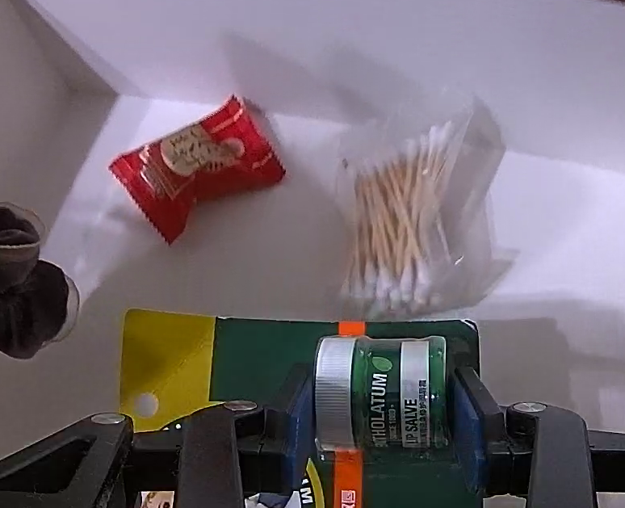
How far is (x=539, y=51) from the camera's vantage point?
206mm

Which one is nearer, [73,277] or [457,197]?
[457,197]

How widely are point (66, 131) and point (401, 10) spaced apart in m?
0.21

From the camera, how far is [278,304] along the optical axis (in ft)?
0.87

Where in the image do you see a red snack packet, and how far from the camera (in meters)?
(193, 167), 0.269 meters

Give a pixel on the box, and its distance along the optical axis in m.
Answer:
(589,50), 0.196 m

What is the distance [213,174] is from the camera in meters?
0.28

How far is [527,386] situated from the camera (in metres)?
0.23

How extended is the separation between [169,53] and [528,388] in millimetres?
227

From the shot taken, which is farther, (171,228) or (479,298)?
(171,228)

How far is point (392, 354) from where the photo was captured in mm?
129

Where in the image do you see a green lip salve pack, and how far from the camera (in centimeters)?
(383,389), 12.5 centimeters

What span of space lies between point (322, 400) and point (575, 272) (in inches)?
6.42

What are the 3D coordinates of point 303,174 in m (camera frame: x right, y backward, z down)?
(-0.005, -0.289, -0.038)

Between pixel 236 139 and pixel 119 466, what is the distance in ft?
0.73

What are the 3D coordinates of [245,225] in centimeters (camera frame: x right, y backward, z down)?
(-3.2, -28.4, -1.3)

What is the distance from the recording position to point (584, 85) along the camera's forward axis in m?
0.21

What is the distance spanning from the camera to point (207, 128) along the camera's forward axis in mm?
288

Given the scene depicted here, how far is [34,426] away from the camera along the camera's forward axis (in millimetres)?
260

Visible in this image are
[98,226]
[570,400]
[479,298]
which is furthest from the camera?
[98,226]
